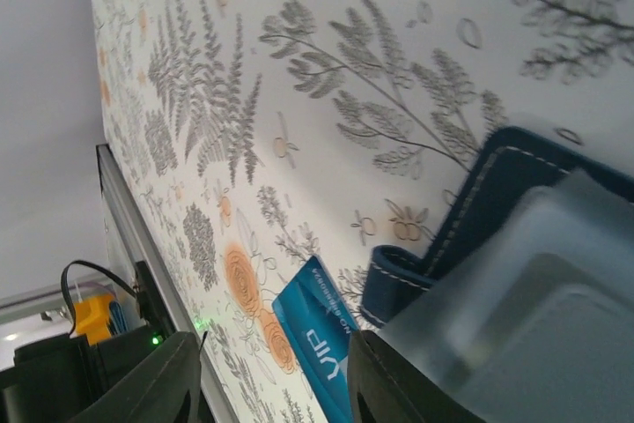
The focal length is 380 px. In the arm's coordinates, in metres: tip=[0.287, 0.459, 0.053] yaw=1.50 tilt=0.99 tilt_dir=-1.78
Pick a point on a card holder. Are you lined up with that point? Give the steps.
Card holder: pixel (525, 162)
Where the gripper would land if lowered vertically: (366, 312)
Gap right in the picture ≈ 0.031 m
Gap up in the picture ≈ 0.048 m
Picture right, in the arm's axes = (cos(yaw), sin(yaw)) = (cos(1.50), sin(1.50)) = (0.071, 0.997)
Picture up, in the arm's axes = (-sin(yaw), cos(yaw)) = (-0.997, 0.071)
Move = gap right * picture right + gap up * picture up = 0.031 * (0.071, 0.997) + 0.048 * (-0.997, 0.071) = (-0.046, 0.034) m
New position = tip + move = (0.287, 0.459) + (-0.046, 0.034) = (0.241, 0.493) m
Length of the move = sqrt((-0.046)^2 + 0.034^2) = 0.057 m
Lined up (within 0.02 m)? 0.057 >= 0.02, so no
